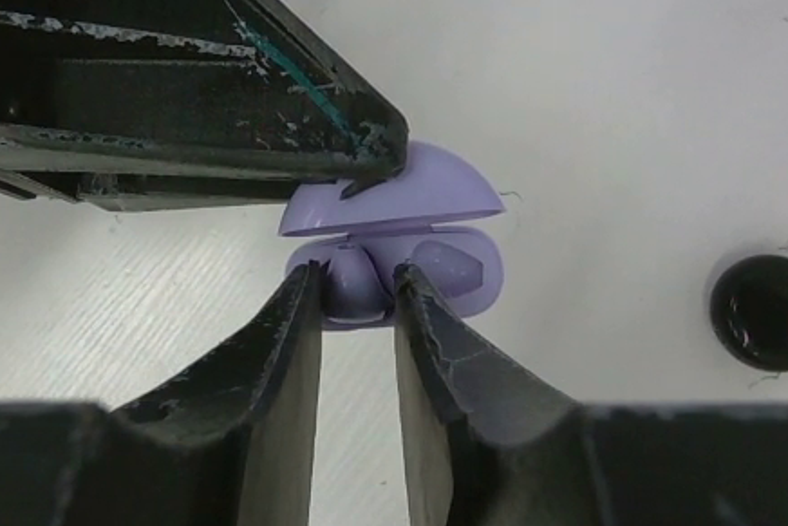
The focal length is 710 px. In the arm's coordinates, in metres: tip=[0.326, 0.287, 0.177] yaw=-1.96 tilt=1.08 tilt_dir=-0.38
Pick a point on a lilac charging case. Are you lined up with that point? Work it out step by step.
Lilac charging case: at (385, 226)
Spot straight below the gripper: (358, 277)
Error right in the picture ≈ 0.006 m
Error up in the picture ≈ 0.010 m
Picture right, in the arm's axes = (cos(yaw), sin(yaw)) = (cos(-1.96), sin(-1.96)) = (-0.379, -0.925)
Picture up, in the arm's axes = (-sin(yaw), cos(yaw)) = (0.925, -0.379)
Move = error right × picture right + error up × picture up = 0.006 × (-0.379, -0.925) + 0.010 × (0.925, -0.379) = (0.007, -0.009) m
Goal = tip + move = (0.326, 0.287) + (0.007, -0.009) = (0.333, 0.278) m
Distance to move = √(0.007² + (-0.009)²) = 0.011 m
Lined up (within 0.02 m)? 0.011 < 0.02, so yes
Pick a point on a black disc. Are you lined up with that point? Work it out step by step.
Black disc: at (770, 308)
Spot straight below the gripper: (358, 277)
Error right in the picture ≈ 0.169 m
Error up in the picture ≈ 0.000 m
Picture right, in the arm's axes = (cos(yaw), sin(yaw)) = (cos(-1.96), sin(-1.96)) = (-0.379, -0.925)
Picture up, in the arm's axes = (-sin(yaw), cos(yaw)) = (0.925, -0.379)
Move = error right × picture right + error up × picture up = 0.169 × (-0.379, -0.925) + 0.000 × (0.925, -0.379) = (-0.064, -0.156) m
Goal = tip + move = (0.326, 0.287) + (-0.064, -0.156) = (0.262, 0.131) m
Distance to move = √((-0.064)² + (-0.156)²) = 0.169 m
Lined up (within 0.02 m)? 0.169 ≥ 0.02, so no
